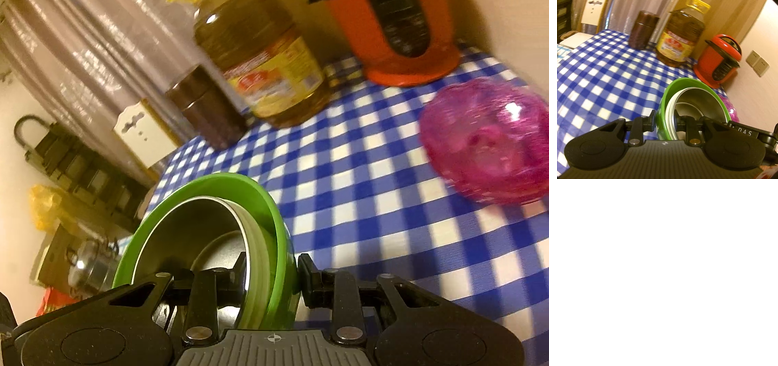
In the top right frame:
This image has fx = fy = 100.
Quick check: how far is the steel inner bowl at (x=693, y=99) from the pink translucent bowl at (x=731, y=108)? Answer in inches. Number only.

14.0

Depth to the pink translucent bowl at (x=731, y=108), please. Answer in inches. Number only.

15.9

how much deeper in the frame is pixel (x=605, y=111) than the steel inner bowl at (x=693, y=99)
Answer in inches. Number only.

2.0

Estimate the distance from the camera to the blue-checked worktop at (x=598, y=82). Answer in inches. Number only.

10.7

